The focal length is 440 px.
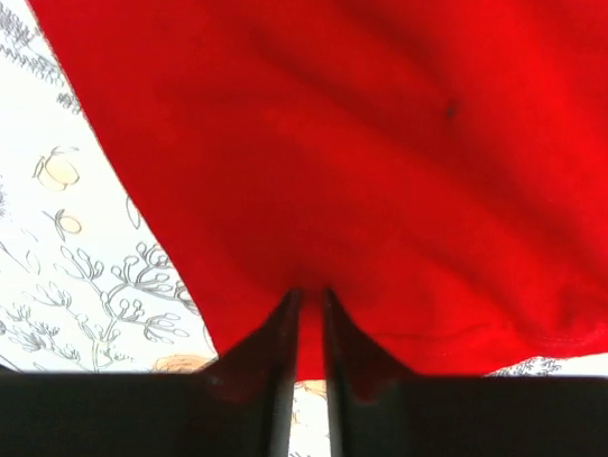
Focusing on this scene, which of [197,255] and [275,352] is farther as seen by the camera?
[197,255]

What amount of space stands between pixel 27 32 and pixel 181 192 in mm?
51

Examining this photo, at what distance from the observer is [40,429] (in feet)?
0.103

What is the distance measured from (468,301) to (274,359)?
0.084m

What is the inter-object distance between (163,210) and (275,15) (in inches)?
2.53

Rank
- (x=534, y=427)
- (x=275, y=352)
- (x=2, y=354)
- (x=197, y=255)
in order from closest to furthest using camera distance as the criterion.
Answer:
1. (x=534, y=427)
2. (x=275, y=352)
3. (x=197, y=255)
4. (x=2, y=354)

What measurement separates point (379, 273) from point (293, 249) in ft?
0.093

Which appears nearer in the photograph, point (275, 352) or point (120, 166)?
point (275, 352)

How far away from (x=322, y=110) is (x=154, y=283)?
86 millimetres

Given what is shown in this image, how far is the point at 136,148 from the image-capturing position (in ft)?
0.390

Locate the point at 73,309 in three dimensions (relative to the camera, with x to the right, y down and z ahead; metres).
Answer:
(-0.086, 0.030, 0.165)

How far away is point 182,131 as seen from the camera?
115mm

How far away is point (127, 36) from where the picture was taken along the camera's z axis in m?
0.101

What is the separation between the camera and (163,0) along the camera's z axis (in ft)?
0.313

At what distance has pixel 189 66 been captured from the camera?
0.105 metres

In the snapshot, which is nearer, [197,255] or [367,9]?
[367,9]

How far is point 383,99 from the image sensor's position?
0.106 metres

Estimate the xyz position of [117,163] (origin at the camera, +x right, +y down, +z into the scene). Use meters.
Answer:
(-0.051, -0.018, 0.122)

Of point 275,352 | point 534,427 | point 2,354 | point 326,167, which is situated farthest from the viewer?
point 2,354

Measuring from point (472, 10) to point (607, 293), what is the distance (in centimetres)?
10.1

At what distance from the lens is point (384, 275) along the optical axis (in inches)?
5.47

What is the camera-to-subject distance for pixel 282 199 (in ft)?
0.410

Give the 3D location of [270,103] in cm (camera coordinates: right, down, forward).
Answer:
(-0.8, -3.1, 10.9)
